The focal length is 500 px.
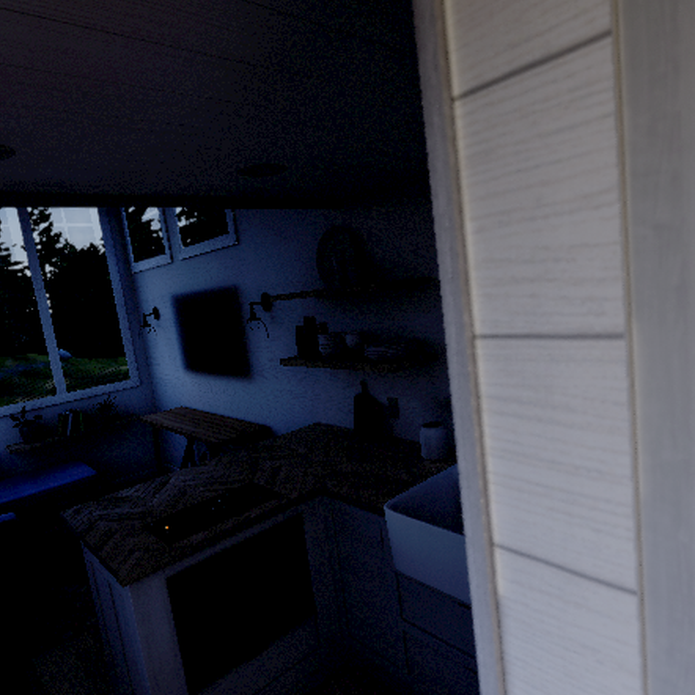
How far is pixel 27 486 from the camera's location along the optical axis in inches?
195

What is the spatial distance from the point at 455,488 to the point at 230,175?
1823 millimetres

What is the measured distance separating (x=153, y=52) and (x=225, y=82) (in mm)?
219

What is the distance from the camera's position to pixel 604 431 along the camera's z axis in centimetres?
41

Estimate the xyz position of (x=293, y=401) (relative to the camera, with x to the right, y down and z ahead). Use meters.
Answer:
(-0.43, 0.44, 4.03)

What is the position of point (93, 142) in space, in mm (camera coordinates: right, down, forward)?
(-787, -636, 1606)

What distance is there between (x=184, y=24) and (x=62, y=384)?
5579 millimetres

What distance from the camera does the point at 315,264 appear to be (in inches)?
138

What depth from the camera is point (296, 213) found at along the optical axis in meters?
3.57

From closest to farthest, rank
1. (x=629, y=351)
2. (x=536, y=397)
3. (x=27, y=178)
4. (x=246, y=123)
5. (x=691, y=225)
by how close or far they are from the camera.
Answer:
(x=691, y=225) < (x=629, y=351) < (x=536, y=397) < (x=246, y=123) < (x=27, y=178)

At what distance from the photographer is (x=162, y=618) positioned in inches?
82.2

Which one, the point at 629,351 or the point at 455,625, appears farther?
the point at 455,625

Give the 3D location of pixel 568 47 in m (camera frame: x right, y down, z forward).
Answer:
(0.17, -0.23, 0.38)

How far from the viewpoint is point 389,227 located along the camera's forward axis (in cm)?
294

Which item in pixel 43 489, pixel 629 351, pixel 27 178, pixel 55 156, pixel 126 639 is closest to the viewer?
pixel 629 351

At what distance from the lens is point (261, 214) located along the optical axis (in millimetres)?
3891

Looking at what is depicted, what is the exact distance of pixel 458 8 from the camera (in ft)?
1.46

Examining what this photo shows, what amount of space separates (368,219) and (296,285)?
0.89 metres

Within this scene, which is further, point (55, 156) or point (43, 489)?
point (43, 489)

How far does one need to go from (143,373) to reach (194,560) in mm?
4531

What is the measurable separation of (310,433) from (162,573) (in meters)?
1.60

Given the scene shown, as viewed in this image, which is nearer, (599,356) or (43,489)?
(599,356)

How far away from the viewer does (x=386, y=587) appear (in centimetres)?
238
